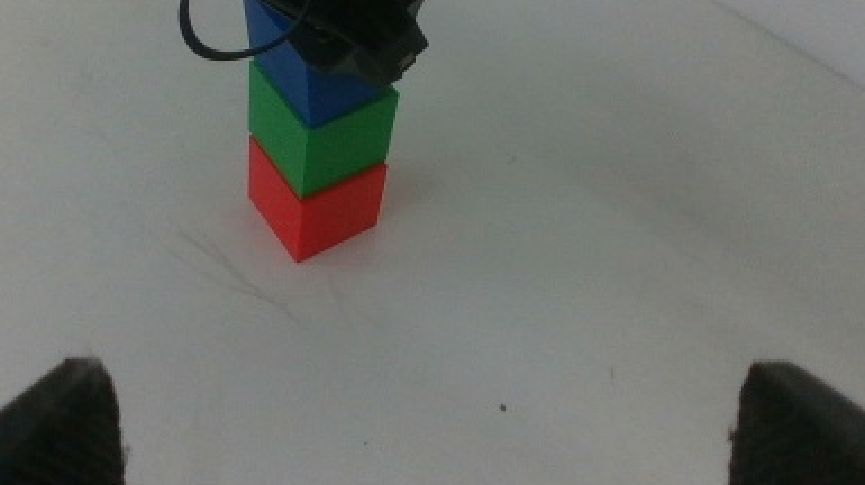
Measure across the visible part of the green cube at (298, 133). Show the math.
True size ≈ 6.7 cm
Endpoints: (250, 125), (387, 150)
Apparent size = sqrt((387 - 250)^2 + (150 - 125)^2) = 139 px
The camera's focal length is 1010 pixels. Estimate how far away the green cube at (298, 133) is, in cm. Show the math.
Distance = focal length * true size / apparent size = 1010 * 6.7 / 139 = 48.7 cm
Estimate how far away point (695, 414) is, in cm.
50.8
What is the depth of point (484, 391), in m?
0.500
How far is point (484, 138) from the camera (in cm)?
60.3
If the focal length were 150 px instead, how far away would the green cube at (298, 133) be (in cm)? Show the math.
Distance = focal length * true size / apparent size = 150 * 6.7 / 139 = 7.2 cm
